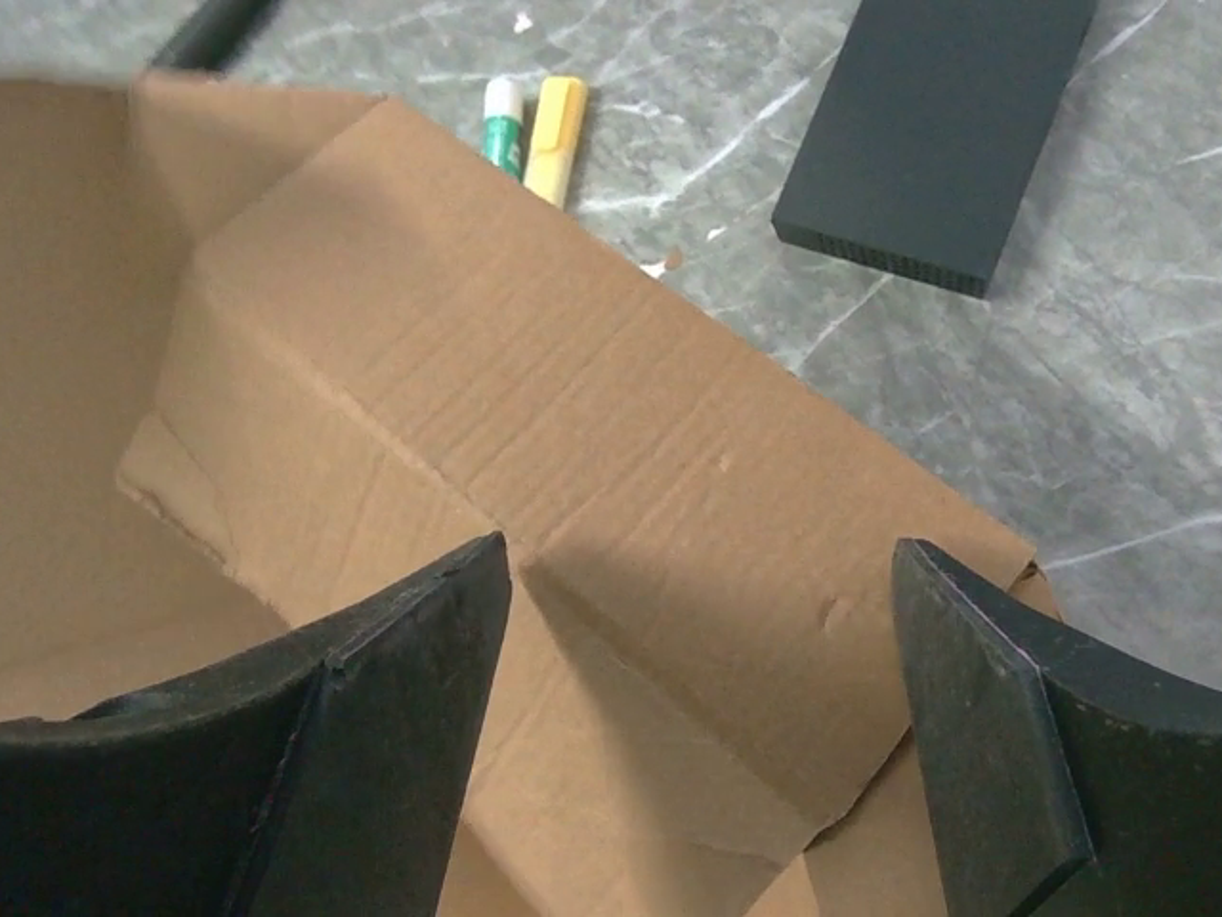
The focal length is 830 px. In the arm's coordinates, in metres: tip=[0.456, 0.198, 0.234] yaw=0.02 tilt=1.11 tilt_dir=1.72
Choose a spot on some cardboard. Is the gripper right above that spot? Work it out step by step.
Cardboard: pixel (262, 316)
Going straight down, the gripper lands at: (709, 562)
Gap right in the picture ≈ -0.094 m
Gap up in the picture ≈ 0.052 m
Picture right, in the arm's axes = (cos(yaw), sin(yaw)) = (cos(0.02), sin(0.02)) = (1.000, 0.020)
Picture up, in the arm's axes = (-sin(yaw), cos(yaw)) = (-0.020, 1.000)
Move = gap right * picture right + gap up * picture up = -0.094 * (1.000, 0.020) + 0.052 * (-0.020, 1.000) = (-0.095, 0.050) m
New position = tip + move = (0.456, 0.198) + (-0.095, 0.050) = (0.361, 0.248) m
Distance to move = sqrt((-0.095)^2 + 0.050^2) = 0.107 m
Lined up (within 0.02 m)? 0.107 >= 0.02, so no
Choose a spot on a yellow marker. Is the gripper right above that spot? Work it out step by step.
Yellow marker: pixel (562, 104)
Going straight down, the gripper lands at: (709, 562)
Gap right in the picture ≈ -0.135 m
Gap up in the picture ≈ 0.256 m
Picture right, in the arm's axes = (cos(yaw), sin(yaw)) = (cos(0.02), sin(0.02)) = (1.000, 0.020)
Picture up, in the arm's axes = (-sin(yaw), cos(yaw)) = (-0.020, 1.000)
Move = gap right * picture right + gap up * picture up = -0.135 * (1.000, 0.020) + 0.256 * (-0.020, 1.000) = (-0.140, 0.253) m
New position = tip + move = (0.456, 0.198) + (-0.140, 0.253) = (0.316, 0.451) m
Distance to move = sqrt((-0.140)^2 + 0.253^2) = 0.289 m
Lined up (within 0.02 m)? 0.289 >= 0.02, so no
